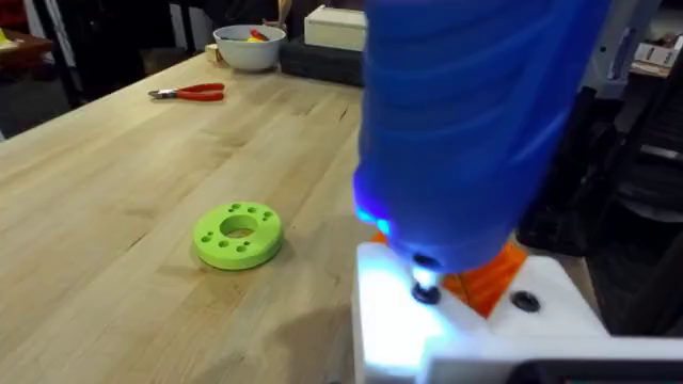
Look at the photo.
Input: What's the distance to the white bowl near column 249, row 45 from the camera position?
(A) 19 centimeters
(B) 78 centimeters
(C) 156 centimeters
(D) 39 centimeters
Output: B
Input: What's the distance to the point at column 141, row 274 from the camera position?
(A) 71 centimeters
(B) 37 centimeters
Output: B
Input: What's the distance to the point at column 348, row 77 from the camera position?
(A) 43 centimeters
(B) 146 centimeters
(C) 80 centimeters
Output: C
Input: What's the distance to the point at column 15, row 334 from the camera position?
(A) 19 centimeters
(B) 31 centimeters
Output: B
